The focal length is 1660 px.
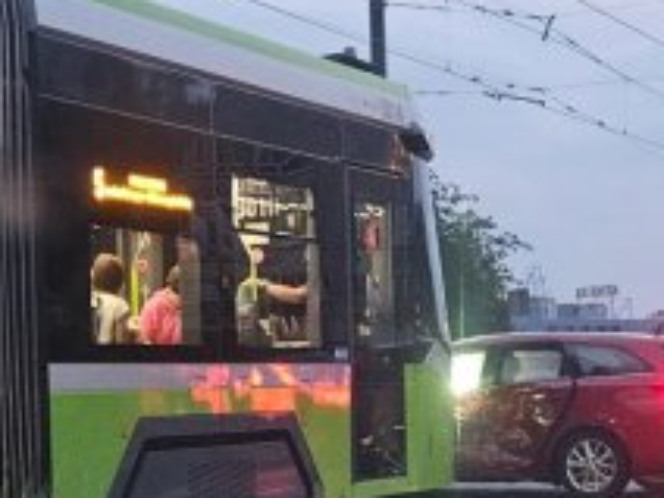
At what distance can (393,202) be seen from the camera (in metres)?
12.9

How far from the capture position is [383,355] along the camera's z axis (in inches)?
490

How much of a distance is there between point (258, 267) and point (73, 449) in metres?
2.28

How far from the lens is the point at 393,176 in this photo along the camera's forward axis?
42.2 feet

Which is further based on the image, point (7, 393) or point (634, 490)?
point (634, 490)

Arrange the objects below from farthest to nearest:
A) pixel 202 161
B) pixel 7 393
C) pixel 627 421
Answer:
pixel 627 421
pixel 202 161
pixel 7 393

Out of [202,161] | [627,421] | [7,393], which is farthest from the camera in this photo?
[627,421]

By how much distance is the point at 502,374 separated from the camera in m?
15.1

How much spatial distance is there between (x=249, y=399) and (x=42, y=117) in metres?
2.50

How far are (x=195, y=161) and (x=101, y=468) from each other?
2.12m

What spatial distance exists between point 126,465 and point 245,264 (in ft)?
5.99

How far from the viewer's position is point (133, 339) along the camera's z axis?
990 centimetres

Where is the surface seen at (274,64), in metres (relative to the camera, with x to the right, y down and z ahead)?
(-0.40, -1.28, 11.58)

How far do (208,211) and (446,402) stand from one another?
3550 millimetres

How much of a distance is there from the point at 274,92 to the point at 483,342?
4710 mm

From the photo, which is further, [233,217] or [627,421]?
[627,421]

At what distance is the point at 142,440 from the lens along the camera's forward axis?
32.6 feet

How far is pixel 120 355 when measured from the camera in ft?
32.1

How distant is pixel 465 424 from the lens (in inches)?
596

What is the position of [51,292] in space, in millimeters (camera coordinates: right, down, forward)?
(-1579, 248, 9372)

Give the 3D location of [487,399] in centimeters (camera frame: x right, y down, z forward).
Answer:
(142, 137, 1508)

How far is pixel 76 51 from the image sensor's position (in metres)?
9.71

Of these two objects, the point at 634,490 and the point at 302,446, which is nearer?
the point at 302,446
